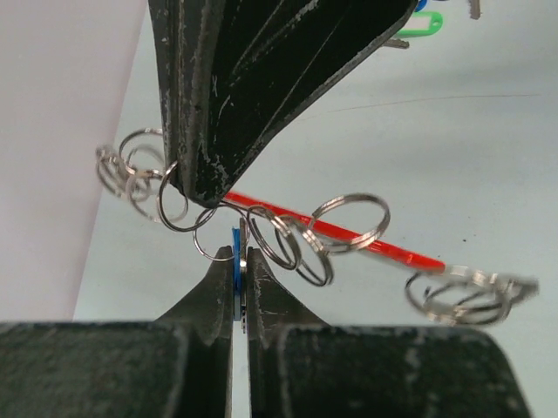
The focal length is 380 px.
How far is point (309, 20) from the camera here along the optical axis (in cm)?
9.3

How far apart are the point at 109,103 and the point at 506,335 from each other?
0.651m

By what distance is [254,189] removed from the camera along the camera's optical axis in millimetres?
465

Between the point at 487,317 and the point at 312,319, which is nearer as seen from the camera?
the point at 312,319

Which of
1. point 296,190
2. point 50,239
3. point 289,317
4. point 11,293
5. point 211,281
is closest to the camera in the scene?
point 289,317

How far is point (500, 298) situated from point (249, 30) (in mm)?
309

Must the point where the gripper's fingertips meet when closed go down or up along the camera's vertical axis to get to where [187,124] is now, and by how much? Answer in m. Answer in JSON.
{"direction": "up", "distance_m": 0.041}

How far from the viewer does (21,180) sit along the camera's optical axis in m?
0.535

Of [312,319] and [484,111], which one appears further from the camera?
[484,111]

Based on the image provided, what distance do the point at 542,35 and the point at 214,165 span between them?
1.193 feet

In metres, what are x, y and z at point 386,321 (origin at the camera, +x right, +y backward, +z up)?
(0.099, -0.356, -0.105)

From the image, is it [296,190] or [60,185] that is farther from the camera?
[60,185]

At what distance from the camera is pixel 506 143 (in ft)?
1.097

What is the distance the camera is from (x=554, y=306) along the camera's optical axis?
0.298 m

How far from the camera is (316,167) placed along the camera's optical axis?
425 mm

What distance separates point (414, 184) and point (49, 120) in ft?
1.768

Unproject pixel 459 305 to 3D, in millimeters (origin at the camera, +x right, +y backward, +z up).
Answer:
(147, -321, -79)

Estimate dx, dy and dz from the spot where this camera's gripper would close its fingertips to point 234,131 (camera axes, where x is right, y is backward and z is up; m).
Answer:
(0.003, 0.050, 0.040)

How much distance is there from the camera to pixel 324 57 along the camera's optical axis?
0.104 metres

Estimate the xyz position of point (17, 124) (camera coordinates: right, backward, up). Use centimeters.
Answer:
(-38.9, -52.1, 12.6)

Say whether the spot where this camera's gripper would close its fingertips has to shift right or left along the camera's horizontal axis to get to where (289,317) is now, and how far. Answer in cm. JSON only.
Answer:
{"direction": "right", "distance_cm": 1.7}

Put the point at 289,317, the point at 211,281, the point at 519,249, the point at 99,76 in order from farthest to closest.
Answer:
the point at 99,76, the point at 519,249, the point at 211,281, the point at 289,317

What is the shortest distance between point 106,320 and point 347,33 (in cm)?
58.9

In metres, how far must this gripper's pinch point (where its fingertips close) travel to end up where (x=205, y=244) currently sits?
0.353

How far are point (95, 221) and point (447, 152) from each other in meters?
0.557

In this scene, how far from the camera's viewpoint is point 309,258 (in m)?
0.409

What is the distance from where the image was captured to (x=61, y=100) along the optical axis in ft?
1.875
